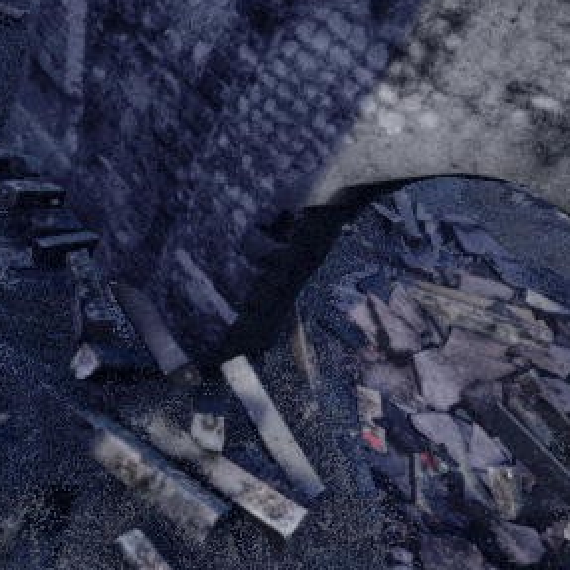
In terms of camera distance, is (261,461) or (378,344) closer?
(261,461)

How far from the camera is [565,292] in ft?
29.8

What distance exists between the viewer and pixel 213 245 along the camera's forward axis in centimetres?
438

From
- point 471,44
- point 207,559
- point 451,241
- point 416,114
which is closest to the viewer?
point 471,44

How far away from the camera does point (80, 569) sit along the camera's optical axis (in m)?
3.58

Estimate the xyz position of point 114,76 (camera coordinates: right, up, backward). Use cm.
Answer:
(-136, 166, -480)

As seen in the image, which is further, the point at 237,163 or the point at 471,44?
the point at 237,163

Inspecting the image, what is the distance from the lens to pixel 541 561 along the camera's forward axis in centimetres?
538

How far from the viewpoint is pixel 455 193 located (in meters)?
11.1

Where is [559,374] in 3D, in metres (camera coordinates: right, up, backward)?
(2.77, -0.88, -6.89)

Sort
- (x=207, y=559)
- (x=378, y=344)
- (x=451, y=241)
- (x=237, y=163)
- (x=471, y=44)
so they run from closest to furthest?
(x=471, y=44), (x=207, y=559), (x=237, y=163), (x=378, y=344), (x=451, y=241)

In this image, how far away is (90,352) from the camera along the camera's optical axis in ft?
13.5

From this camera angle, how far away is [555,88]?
9.36 feet

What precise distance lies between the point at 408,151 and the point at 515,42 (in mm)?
715

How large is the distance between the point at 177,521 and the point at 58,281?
7.23 ft

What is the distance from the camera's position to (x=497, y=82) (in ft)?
9.80

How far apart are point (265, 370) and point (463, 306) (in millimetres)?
3081

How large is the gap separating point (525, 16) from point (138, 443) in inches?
126

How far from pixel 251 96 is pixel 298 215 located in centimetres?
81

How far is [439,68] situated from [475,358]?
436 centimetres

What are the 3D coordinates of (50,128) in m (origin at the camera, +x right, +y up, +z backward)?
(-2.13, 1.43, -5.49)

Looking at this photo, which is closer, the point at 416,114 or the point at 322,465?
the point at 416,114

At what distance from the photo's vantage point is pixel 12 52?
24.0 feet
